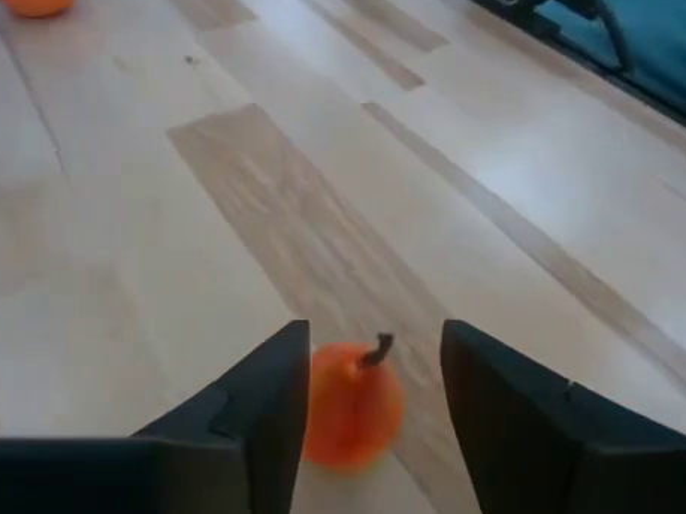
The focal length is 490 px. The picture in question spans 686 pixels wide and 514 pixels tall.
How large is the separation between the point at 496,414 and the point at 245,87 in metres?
0.218

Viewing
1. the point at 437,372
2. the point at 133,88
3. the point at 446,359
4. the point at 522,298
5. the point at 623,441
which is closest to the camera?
the point at 623,441

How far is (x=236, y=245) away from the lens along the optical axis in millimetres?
182

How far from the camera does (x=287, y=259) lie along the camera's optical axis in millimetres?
179

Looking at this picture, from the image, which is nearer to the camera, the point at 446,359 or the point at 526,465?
the point at 526,465

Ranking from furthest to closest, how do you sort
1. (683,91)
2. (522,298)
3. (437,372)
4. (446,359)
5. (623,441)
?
(683,91) > (522,298) > (437,372) > (446,359) > (623,441)

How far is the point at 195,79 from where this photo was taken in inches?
9.84

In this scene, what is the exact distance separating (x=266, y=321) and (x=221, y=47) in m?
0.185

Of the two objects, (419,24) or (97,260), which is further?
(419,24)

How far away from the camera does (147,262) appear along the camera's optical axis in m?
0.173

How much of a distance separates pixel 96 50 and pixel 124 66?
25mm

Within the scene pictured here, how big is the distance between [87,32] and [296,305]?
221mm

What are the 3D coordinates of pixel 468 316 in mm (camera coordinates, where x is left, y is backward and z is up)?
(-44, -170, -21)

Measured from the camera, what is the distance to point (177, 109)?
0.764 feet

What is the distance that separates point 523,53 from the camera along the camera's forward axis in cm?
29.9

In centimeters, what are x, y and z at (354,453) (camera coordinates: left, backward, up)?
(-0.3, -12.2, -5.0)

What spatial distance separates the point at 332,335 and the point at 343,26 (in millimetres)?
221

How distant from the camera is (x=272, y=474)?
0.226 feet

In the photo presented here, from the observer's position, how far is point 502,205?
0.682 feet

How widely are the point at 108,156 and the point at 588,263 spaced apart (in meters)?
0.204

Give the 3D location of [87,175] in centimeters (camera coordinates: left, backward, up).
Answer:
(10.6, -19.9, 3.4)

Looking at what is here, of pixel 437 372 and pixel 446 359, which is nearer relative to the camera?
pixel 446 359

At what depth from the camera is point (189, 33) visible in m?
0.280
